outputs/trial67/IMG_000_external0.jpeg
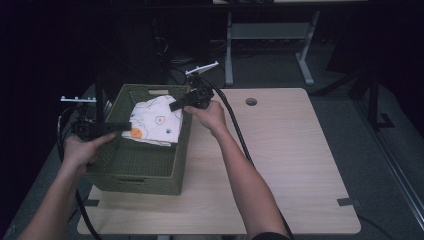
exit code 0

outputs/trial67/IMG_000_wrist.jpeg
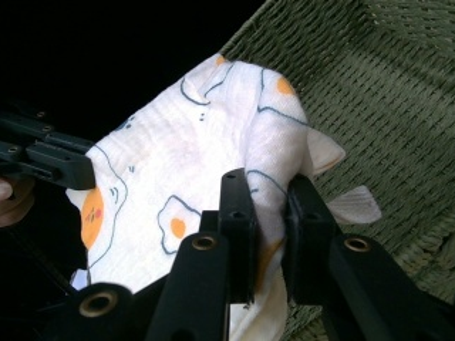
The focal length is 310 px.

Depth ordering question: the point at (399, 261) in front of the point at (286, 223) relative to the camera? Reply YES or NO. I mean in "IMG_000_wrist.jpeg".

NO

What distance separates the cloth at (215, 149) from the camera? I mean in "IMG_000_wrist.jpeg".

~6.1 inches

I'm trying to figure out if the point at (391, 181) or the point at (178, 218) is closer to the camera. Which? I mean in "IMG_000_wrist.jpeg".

The point at (178, 218)

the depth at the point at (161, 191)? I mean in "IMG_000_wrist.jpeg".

~6.5 inches

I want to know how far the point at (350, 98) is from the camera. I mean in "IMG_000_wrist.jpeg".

~12.7 inches

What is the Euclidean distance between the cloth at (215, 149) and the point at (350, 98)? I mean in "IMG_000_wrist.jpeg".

~8.9 inches

